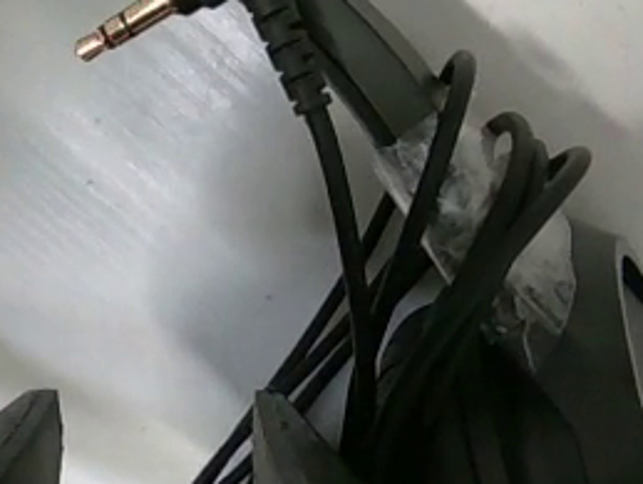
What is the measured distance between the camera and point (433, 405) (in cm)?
12.9

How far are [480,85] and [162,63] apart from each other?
50mm

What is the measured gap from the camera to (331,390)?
0.524 ft

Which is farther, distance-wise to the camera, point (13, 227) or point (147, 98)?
point (13, 227)

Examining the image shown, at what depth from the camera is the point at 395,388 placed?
0.422 ft

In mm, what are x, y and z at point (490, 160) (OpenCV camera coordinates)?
(21, -10, 128)

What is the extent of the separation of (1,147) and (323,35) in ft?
0.252

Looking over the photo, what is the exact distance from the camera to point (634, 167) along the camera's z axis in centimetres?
15.0

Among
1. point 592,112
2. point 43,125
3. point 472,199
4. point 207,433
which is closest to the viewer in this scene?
point 472,199

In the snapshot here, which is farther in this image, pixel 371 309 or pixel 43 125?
pixel 43 125

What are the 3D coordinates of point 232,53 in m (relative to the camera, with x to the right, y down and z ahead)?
(-0.014, -0.029, 0.154)

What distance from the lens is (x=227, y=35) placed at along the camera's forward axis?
0.153 m

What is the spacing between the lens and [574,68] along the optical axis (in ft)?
0.474

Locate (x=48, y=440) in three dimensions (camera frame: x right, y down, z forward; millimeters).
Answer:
(-38, 28, 133)

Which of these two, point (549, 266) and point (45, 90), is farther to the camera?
point (45, 90)

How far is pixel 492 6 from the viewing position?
14.2cm

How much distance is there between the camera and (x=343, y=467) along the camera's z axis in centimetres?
11.1

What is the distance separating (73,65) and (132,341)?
5.7 cm

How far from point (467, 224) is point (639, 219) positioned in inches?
1.59

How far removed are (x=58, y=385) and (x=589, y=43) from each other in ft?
0.404

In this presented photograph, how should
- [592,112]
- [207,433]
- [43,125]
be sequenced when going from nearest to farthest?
[592,112] → [43,125] → [207,433]

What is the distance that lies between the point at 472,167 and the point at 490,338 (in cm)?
2.3

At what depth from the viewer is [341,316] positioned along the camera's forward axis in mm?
170
